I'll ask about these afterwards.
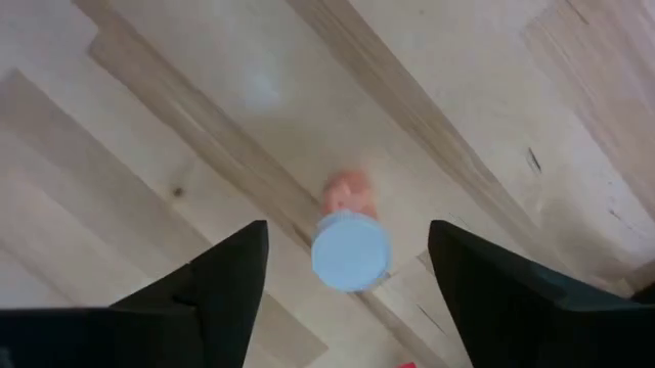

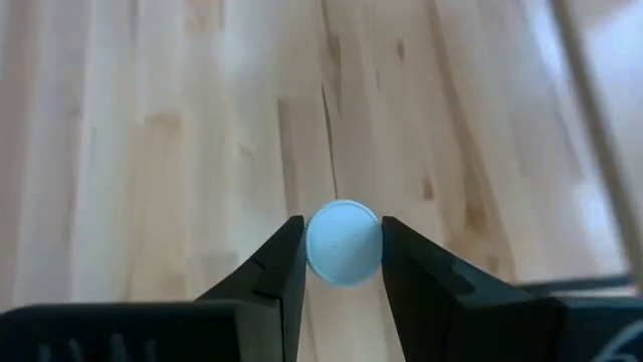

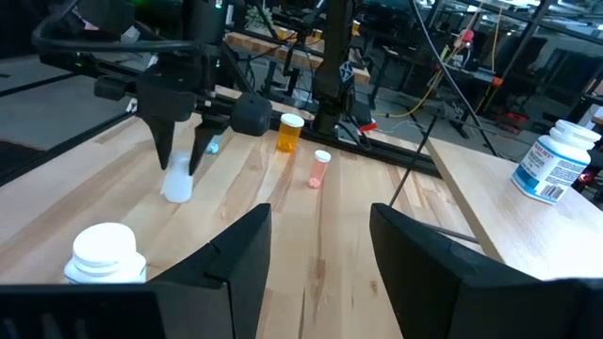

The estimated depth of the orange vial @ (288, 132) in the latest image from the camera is 59.5 centimetres.
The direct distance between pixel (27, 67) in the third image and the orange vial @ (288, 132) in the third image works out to 339.3 centimetres.
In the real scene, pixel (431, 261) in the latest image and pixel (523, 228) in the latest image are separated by 26.7 centimetres, point to point.
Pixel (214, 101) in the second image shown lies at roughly 30.7 centimetres from the camera.
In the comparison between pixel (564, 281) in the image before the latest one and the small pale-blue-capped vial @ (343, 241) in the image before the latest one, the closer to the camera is the small pale-blue-capped vial @ (343, 241) in the image before the latest one.
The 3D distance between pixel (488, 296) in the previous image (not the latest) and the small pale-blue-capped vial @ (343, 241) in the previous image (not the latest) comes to 4.8 centimetres.
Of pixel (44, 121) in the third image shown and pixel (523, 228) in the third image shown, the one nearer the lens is pixel (523, 228) in the third image shown.
